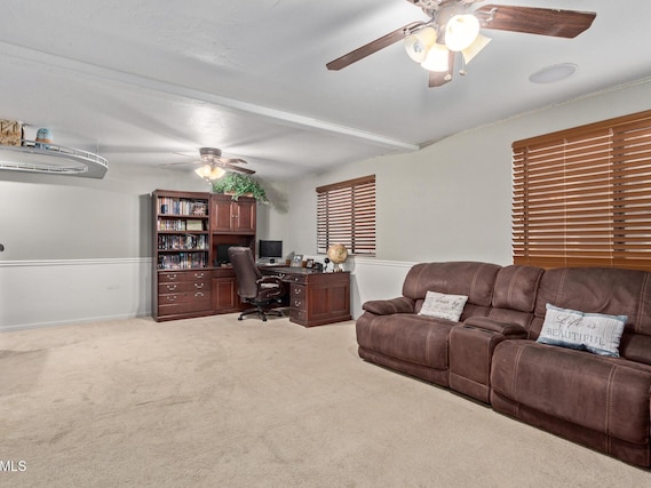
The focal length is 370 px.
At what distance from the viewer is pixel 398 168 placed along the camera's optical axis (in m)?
5.11

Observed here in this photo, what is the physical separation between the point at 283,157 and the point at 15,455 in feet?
14.2

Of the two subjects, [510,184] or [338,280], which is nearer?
[510,184]

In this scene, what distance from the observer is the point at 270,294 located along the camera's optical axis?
5624mm

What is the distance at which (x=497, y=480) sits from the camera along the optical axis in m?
1.90

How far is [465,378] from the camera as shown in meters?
2.89

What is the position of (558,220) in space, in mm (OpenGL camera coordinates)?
(2110, 218, -3475)

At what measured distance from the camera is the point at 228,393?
2883 millimetres

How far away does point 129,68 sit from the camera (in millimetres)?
2643

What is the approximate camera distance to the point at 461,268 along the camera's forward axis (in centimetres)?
386

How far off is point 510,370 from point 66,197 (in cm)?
582

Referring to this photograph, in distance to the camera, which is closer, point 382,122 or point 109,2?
point 109,2

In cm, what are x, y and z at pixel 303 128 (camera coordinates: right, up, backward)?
(-23, 119, -385)

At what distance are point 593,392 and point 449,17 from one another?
7.10ft

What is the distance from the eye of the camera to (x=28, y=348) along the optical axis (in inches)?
159

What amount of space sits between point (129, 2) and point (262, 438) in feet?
8.38

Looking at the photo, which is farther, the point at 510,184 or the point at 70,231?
the point at 70,231

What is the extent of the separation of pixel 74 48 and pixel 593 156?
403 cm

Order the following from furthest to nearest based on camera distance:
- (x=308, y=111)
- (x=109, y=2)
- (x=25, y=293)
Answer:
1. (x=25, y=293)
2. (x=308, y=111)
3. (x=109, y=2)

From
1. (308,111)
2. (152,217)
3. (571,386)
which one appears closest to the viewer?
(571,386)

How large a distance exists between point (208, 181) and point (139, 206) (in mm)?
1168

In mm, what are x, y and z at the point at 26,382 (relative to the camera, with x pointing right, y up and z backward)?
(-2508, -1161, -3040)

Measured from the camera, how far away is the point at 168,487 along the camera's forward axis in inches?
69.6
